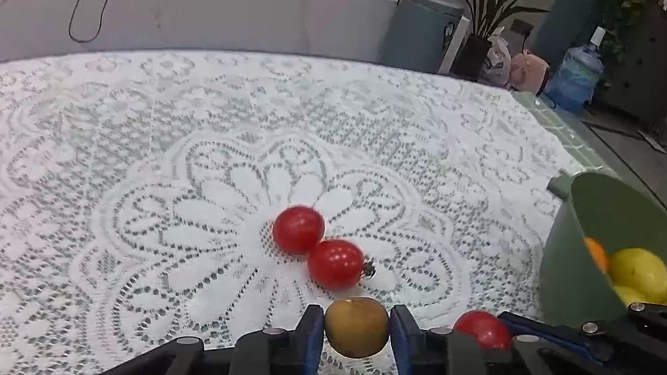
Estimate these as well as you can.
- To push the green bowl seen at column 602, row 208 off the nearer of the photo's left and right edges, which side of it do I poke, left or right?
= left
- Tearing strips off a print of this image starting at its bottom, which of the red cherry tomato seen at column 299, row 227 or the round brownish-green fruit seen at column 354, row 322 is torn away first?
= the round brownish-green fruit
